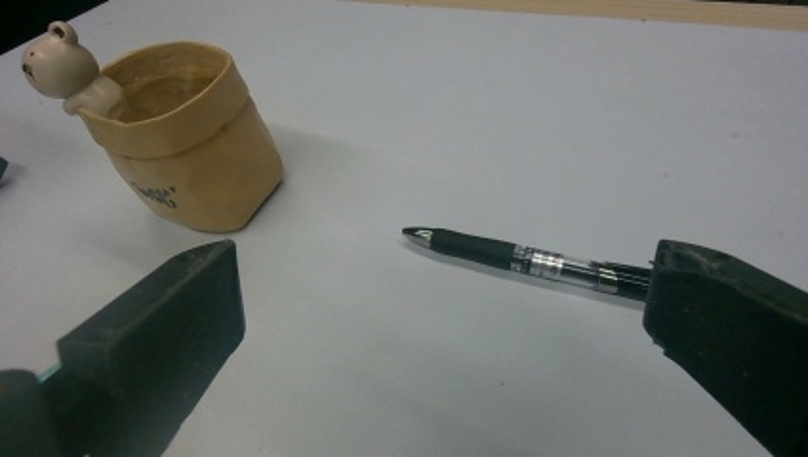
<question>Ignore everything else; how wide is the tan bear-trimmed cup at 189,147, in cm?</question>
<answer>7.0 cm</answer>
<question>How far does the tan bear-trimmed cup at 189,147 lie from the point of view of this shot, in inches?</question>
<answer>7.2 in</answer>
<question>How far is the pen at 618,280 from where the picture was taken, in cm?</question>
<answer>16.7 cm</answer>
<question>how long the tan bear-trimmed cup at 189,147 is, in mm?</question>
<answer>103 mm</answer>
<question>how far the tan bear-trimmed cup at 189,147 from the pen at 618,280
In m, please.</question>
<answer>0.191 m</answer>
